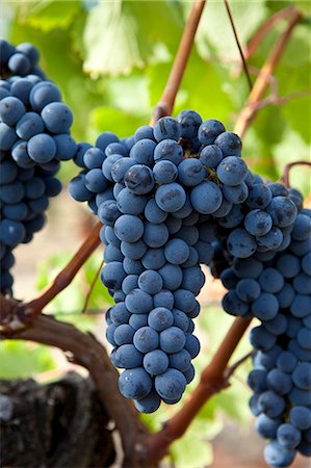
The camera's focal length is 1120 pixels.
**What is the Euclidean distance between the spot at (264, 382) and the spot at (141, 248)? Report lengths in m.**
0.119 m

**What is the Euclidean distance between the blue grape located at (206, 198) and the spot at (169, 152)? Report lengths in m.**
0.024 m

**Is the spot at (264, 382) more remote from the camera than the blue grape located at (206, 198)? (Y/N)**
Y

**Along the viewing direction, how far away is the spot at (141, 248)? Report lengths in m.**
0.451 m

**distance from camera to the spot at (169, 152)? Report lengths in m.**
0.447 m

**distance from camera to the spot at (79, 195)? Report lengths in m.**
0.491 m

